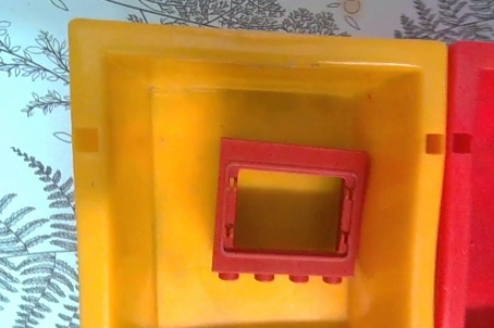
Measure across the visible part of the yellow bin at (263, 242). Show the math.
Actual span ≈ 11.7 cm
Edges: (79, 232), (434, 253)
Span in pixels = √((434 - 79)² + (253 - 232)²) = 356 px
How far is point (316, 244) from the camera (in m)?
0.22
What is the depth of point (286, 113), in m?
0.21
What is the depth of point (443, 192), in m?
0.15
